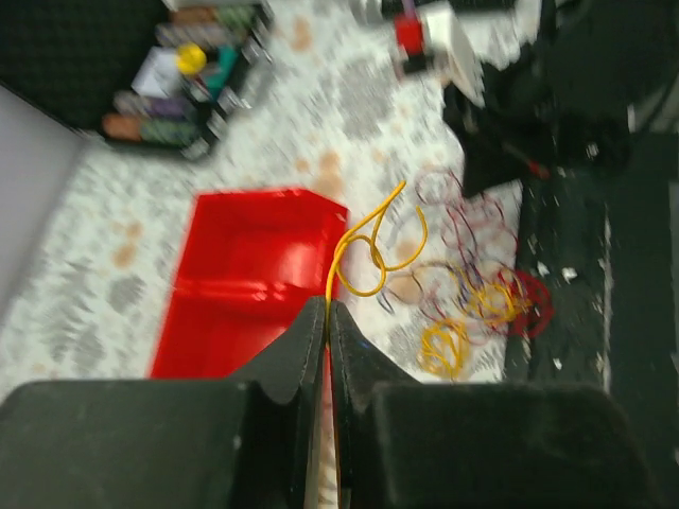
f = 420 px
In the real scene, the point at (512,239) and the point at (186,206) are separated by 17.3 inches, point to point.
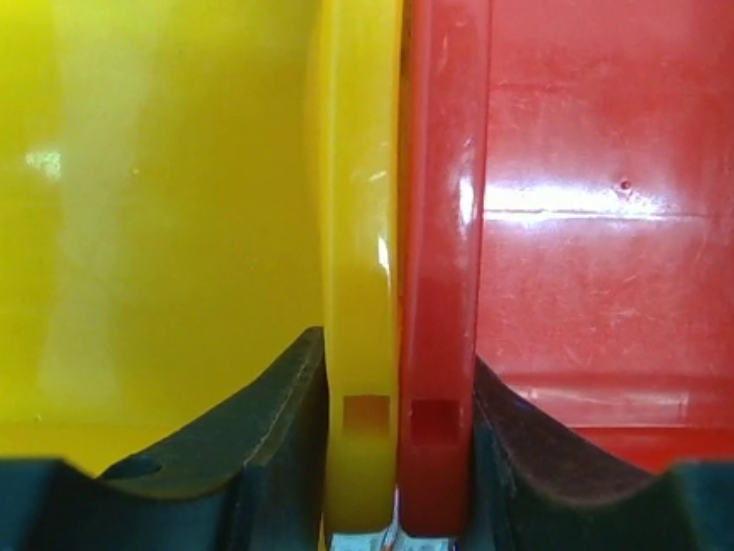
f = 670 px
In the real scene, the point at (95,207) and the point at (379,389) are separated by 4.3 inches, point to point.
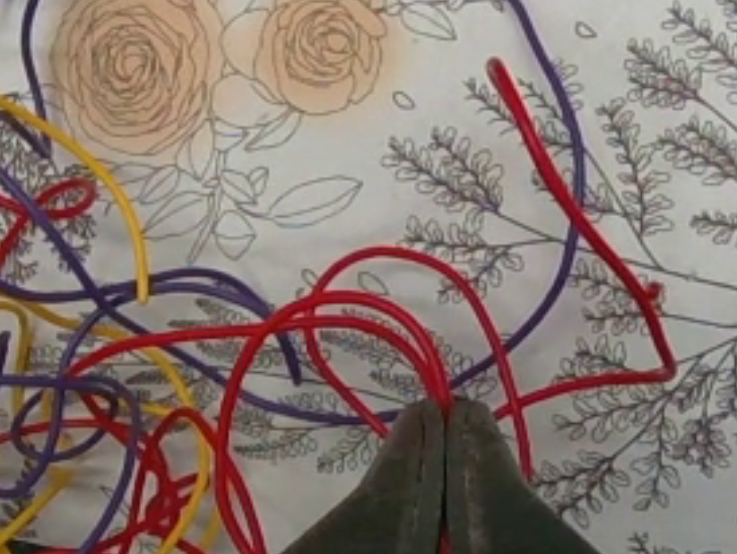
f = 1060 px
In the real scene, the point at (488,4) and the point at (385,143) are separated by 1.3 inches, point to point.
